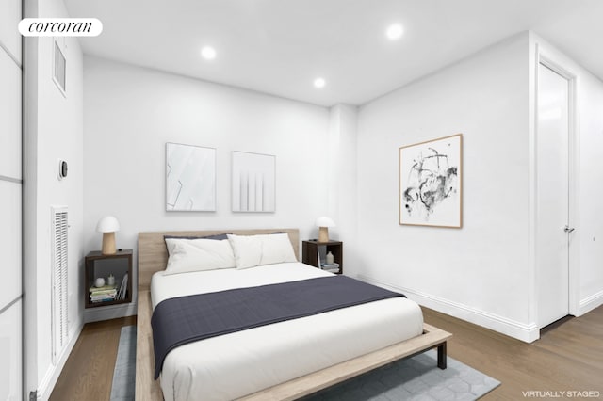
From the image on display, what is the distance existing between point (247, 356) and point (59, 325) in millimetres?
1573

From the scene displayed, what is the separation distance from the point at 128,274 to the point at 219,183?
1409 millimetres

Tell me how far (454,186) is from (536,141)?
80cm

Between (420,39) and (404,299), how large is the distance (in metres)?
2.36

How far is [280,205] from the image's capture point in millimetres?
4121

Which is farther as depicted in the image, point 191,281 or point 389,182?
point 389,182

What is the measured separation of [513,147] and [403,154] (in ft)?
4.14

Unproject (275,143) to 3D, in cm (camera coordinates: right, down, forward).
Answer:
(-37, -81, 410)

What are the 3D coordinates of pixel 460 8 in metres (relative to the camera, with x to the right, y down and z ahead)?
(1.27, -1.54, 2.31)

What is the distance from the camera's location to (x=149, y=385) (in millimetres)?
1495

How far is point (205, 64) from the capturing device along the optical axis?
3.21 m

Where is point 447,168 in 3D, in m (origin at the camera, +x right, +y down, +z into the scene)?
(1.63, -0.35, 3.23)

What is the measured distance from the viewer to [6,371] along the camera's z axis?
1.36 meters

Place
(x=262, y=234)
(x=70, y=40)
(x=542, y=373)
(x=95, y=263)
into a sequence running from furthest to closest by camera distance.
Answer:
1. (x=262, y=234)
2. (x=95, y=263)
3. (x=70, y=40)
4. (x=542, y=373)

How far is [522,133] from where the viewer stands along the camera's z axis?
259 cm

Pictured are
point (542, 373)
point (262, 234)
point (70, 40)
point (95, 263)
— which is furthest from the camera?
point (262, 234)

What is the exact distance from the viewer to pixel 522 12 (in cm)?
234

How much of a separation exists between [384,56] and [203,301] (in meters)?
2.91

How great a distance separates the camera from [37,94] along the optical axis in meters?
1.64

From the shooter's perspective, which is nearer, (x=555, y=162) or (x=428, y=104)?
(x=555, y=162)

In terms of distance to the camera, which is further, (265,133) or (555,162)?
(265,133)

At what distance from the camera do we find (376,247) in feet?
13.7

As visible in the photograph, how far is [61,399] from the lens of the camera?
5.90ft
